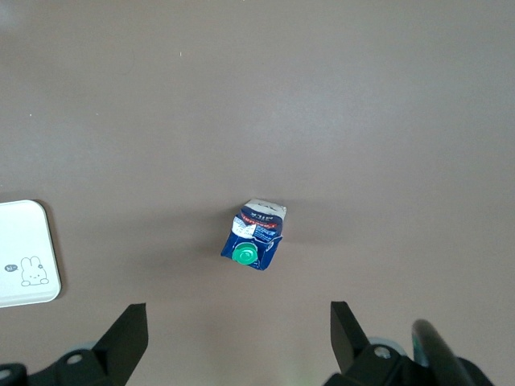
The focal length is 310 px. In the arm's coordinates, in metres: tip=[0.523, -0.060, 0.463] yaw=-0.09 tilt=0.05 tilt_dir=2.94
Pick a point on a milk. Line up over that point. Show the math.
Milk: pixel (256, 238)
Going straight down, the gripper lands at: (262, 200)
Gap right in the image ≈ -0.004 m
Gap up in the image ≈ -0.032 m
Image right, in the arm's axes = (cos(yaw), sin(yaw)) = (cos(-0.09), sin(-0.09)) = (0.996, -0.090)
Image up, in the arm's axes = (-sin(yaw), cos(yaw)) = (0.090, 0.996)
Move = gap right · image right + gap up · image up = -0.004 · (0.996, -0.090) + (-0.032) · (0.090, 0.996) = (-0.007, -0.032) m
Target = tip + move = (0.523, -0.060) + (-0.007, -0.032) = (0.516, -0.092) m
Length of the move = √((-0.007)² + (-0.032)²) = 0.033 m
Already lined up (within 0.02 m)? 0.033 ≥ 0.02, so no
